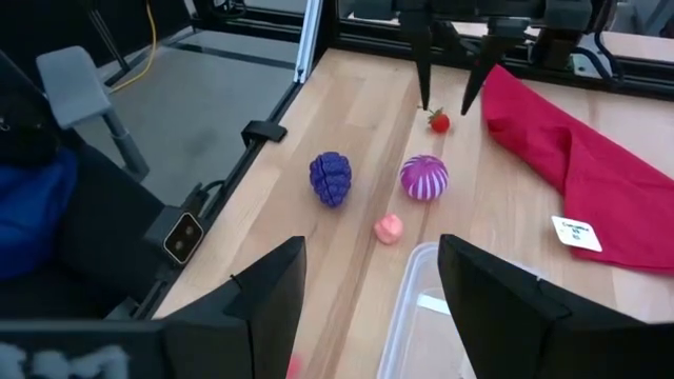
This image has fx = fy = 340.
Along the direction of approach, how far does the small strawberry lie ahead of the tips, in metres? Answer: 0.368
To grab the striped purple-pink toy fruit at column 424, row 177, do I steer left or right? Answer: right
Which way is the small strawberry from the fingertips, left or right, and how far, in metres? Answer: 0.124 to the right
Along the approach direction, how far must the gripper still advance to reach the striped purple-pink toy fruit at column 424, row 177, in metres? Answer: 0.258
